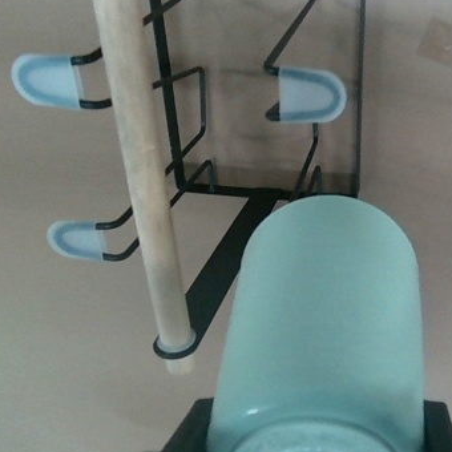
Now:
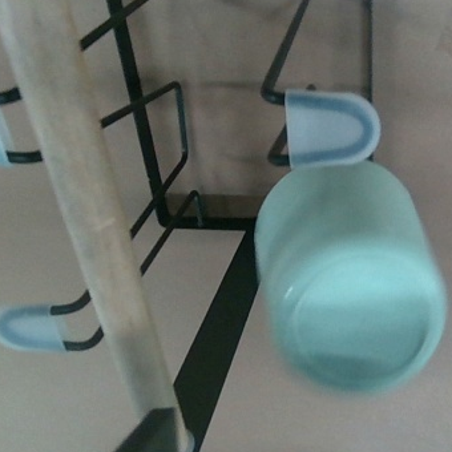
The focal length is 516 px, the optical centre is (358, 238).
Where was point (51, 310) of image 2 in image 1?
[96, 226]
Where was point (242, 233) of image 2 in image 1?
[246, 199]
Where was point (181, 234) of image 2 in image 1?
[192, 198]
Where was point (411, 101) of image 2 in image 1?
[394, 95]
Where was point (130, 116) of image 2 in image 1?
[160, 89]
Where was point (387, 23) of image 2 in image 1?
[376, 28]
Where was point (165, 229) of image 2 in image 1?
[179, 190]
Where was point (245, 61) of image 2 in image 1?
[258, 53]
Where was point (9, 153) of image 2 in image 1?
[81, 101]
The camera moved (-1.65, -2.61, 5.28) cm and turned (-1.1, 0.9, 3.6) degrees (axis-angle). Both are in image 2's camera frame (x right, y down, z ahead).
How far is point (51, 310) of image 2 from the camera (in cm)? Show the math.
Match in image 1: (96, 226)
Lens distortion: small
Without the rotation = (96, 226) rotated by (1.1, -0.9, -3.6) degrees = (85, 233)
Shift in y = 233 - 310 = -77 px
Pixels from centre = 233 - 238 = -5 px
Depth = (focal length × move down - pixels from centre × move ahead) / shift = (516 × (-2.61) - (-5) × 5.28) / (-77) = (-1346.76 - (-26.4)) / (-77) = -1320.36 / (-77) = 17.1 cm
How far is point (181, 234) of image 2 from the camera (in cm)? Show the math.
Match in image 1: (192, 198)
Lens distortion: small
Without the rotation = (192, 198) rotated by (1.1, -0.9, -3.6) degrees = (180, 199)
Shift in y = 199 - 234 = -35 px
Pixels from centre = 199 - 238 = -39 px
Depth = (focal length × move down - pixels from centre × move ahead) / shift = (516 × (-2.61) - (-39) × 5.28) / (-35) = (-1346.76 - (-205.92)) / (-35) = -1140.84 / (-35) = 32.6 cm
